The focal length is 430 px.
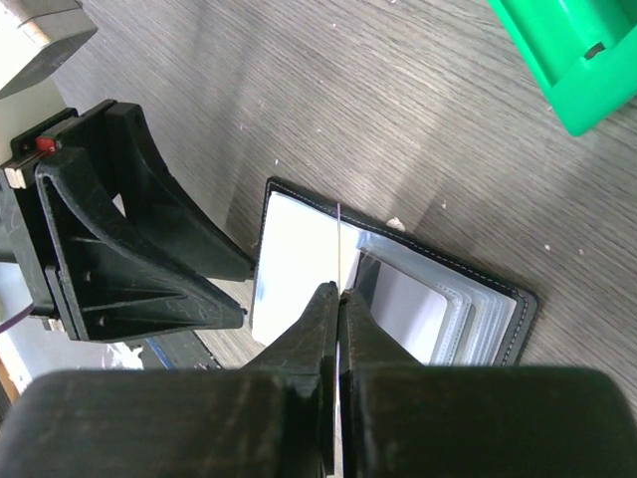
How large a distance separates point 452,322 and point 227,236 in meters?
0.150

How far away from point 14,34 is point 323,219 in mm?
143

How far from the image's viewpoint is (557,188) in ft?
0.494

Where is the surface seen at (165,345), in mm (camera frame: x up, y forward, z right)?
(-94, 387, -134)

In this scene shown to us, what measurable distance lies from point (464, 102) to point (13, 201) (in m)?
0.193

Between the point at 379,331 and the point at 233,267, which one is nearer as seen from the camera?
the point at 379,331

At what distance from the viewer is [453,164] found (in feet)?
0.576

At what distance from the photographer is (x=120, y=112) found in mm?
230

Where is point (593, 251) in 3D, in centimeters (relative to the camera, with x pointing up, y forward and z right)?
(-0.4, 14.7, 9.8)

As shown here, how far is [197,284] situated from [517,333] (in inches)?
6.17

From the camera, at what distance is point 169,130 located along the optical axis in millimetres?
312

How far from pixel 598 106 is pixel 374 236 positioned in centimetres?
11.3

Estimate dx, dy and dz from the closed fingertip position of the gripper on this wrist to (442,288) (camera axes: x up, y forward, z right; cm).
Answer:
(0.0, 2.5, 4.4)

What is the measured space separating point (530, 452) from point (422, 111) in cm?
16.9

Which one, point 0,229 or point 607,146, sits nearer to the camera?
point 607,146

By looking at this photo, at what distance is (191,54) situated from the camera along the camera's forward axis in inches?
10.92

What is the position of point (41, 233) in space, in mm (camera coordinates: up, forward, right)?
(2, 205, -127)

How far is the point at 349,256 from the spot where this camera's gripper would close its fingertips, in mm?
63

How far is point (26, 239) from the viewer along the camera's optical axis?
0.202 metres

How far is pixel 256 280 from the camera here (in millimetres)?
264

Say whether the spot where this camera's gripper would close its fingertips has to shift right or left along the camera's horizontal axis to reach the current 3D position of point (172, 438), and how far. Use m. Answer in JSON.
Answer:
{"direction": "left", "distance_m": 0.018}

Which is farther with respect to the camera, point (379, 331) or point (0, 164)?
point (0, 164)

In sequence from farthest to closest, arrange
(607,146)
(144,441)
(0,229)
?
1. (0,229)
2. (607,146)
3. (144,441)

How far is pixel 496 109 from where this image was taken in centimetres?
16.0

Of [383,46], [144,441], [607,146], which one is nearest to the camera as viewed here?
[144,441]

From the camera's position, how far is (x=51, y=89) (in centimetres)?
21.3

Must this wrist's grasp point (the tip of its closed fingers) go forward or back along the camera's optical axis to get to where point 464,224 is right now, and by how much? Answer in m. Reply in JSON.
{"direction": "forward", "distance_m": 0.029}
